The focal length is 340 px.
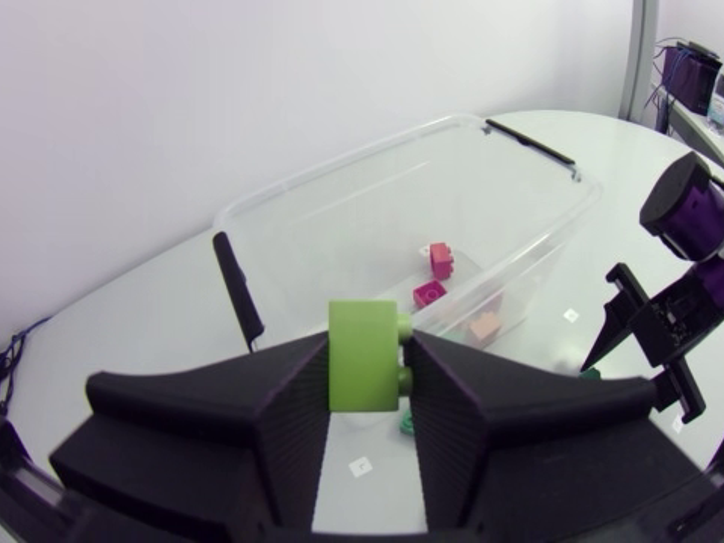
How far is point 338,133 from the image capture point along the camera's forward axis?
58.4 cm

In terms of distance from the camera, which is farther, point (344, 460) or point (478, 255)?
point (478, 255)

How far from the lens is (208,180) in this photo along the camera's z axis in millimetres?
520

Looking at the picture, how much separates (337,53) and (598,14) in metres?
0.915

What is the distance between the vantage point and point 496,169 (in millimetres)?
326

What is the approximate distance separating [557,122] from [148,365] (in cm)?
92.4

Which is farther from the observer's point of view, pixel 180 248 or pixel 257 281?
pixel 180 248

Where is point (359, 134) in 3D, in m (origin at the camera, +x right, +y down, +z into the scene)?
(-0.005, -0.255, 0.605)

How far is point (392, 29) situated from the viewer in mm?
492

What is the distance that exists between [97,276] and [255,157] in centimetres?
38.1

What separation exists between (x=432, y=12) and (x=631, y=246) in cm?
53.6

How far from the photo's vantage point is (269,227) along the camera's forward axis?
0.973ft

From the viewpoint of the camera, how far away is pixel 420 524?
0.769 ft

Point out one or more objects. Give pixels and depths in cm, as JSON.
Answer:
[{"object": "light green brick", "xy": [361, 346], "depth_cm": 9.3}]

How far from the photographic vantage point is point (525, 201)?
0.310 meters

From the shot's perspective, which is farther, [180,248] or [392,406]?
[180,248]

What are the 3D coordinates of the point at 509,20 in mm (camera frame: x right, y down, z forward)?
(332, -562, 566)

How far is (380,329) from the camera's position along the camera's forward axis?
0.094 metres
